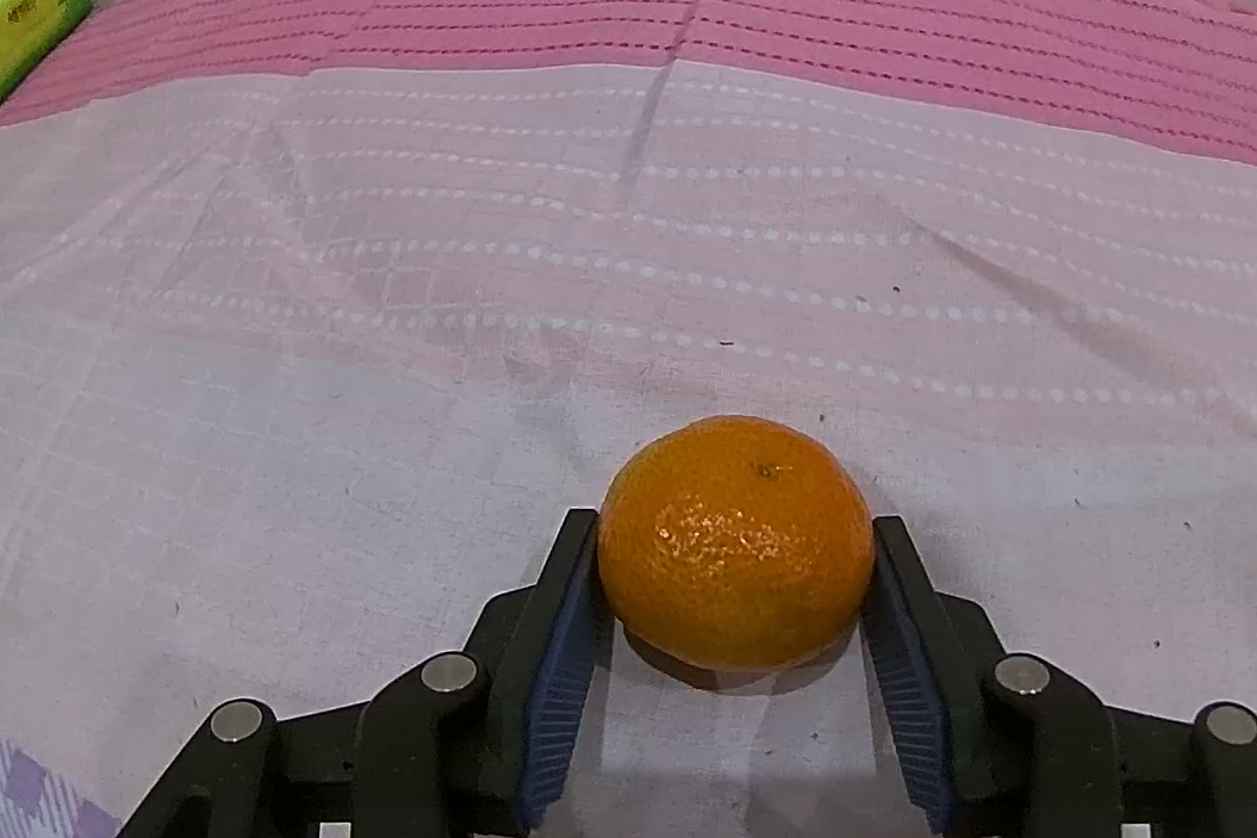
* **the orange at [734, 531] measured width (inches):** 1.5
